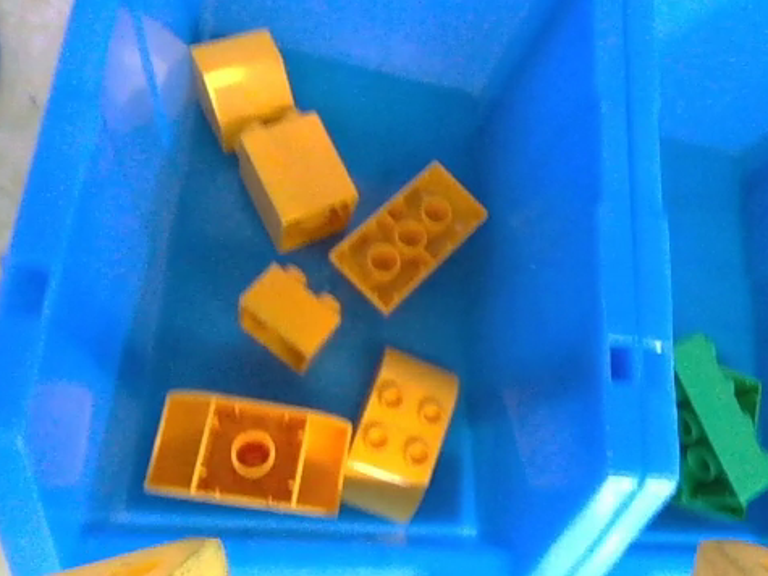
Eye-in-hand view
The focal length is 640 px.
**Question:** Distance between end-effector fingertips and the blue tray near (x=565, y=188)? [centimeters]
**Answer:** Straight-line range from the fingertips to the blue tray near (x=565, y=188): 14.4 centimeters.

